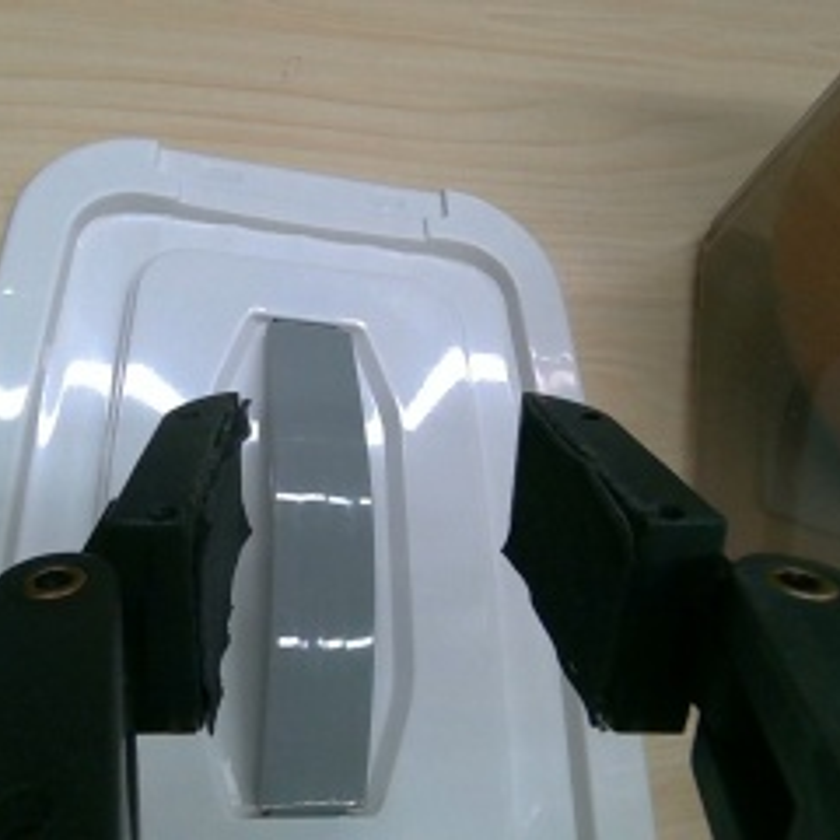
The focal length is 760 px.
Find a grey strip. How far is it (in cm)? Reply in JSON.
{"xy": [320, 656], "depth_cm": 17.0}
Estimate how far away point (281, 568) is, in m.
0.174
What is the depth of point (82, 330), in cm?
20.8
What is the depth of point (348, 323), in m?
0.229
